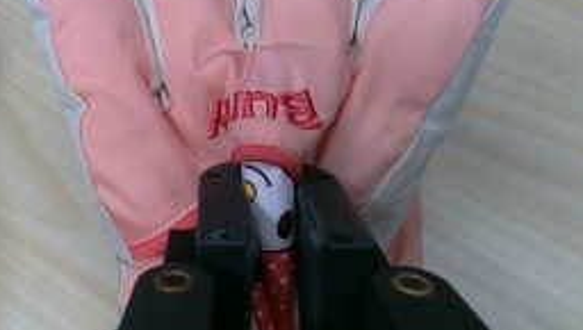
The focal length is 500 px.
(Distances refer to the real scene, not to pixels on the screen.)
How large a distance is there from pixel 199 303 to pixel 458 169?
137mm

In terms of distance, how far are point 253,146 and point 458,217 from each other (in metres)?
0.10

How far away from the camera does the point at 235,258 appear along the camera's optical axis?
0.248ft

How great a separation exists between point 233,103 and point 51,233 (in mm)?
103

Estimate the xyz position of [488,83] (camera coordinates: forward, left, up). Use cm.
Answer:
(19.6, -7.2, 3.0)

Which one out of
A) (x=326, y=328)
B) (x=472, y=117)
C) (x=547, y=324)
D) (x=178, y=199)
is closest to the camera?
(x=326, y=328)

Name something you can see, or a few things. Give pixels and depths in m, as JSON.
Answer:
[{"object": "pink glove", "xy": [249, 53], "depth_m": 0.116}]

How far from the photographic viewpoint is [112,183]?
0.352ft

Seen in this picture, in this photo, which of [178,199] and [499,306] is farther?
[499,306]

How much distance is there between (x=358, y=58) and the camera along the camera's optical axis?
12.0 cm

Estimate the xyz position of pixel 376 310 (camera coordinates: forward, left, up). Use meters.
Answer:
(0.068, -0.011, -0.019)

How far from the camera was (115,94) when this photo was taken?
11.0 centimetres

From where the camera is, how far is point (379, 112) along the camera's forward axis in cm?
11.5

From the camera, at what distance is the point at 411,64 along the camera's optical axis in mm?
112

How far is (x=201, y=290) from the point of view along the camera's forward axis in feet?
0.22

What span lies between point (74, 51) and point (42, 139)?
91 mm

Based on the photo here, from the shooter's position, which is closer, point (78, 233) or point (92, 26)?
point (92, 26)

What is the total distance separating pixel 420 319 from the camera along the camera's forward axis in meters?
0.06
